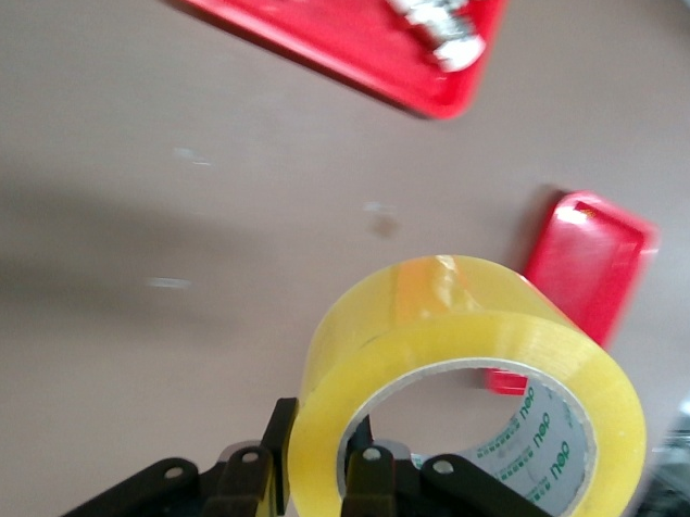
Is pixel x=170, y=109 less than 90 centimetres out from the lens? Yes.
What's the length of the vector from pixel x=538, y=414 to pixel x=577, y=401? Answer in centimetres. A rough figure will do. 4
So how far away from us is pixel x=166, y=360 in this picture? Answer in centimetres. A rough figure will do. 45
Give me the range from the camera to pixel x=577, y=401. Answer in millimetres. 120
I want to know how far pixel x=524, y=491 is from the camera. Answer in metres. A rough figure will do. 0.15
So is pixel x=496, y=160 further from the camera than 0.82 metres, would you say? No.
